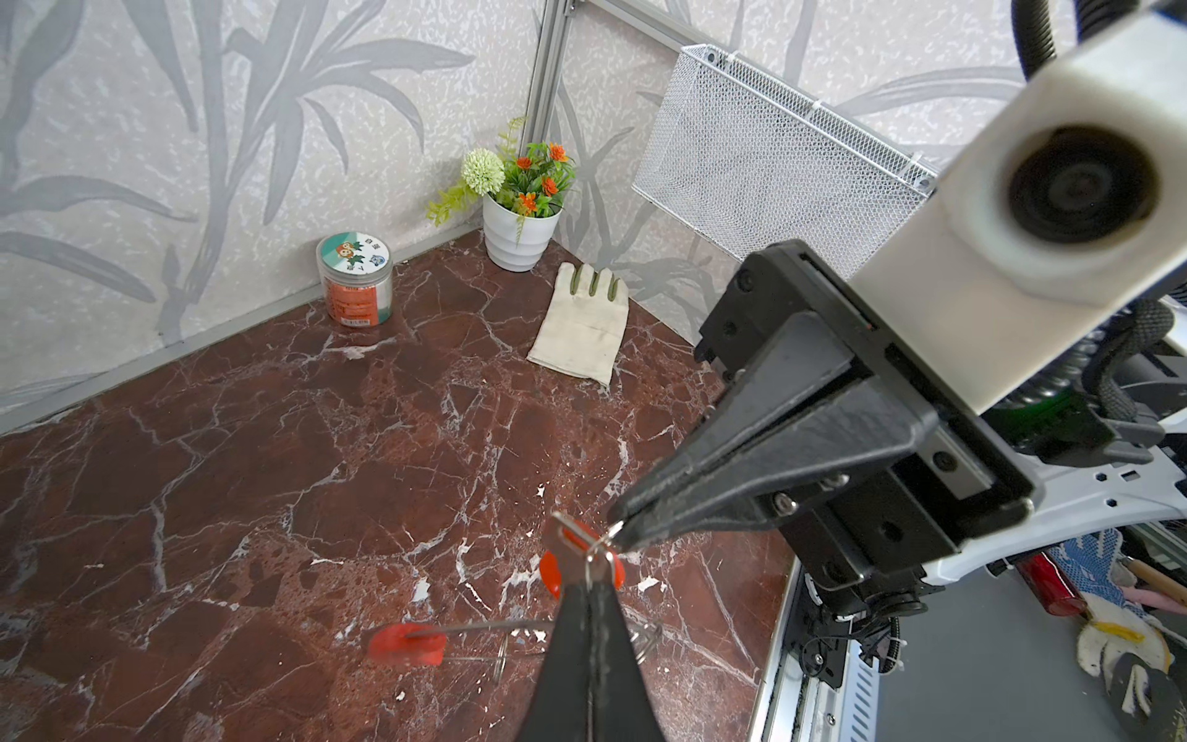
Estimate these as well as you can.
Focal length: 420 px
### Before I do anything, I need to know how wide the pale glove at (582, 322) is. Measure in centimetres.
It's about 13.2 cm across.

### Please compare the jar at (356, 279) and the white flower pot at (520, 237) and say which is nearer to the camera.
Closer: the jar

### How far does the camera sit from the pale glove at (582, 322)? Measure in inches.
Looks like 27.2 in.

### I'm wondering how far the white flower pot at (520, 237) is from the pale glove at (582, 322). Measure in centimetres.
That's roughly 16.0 cm.

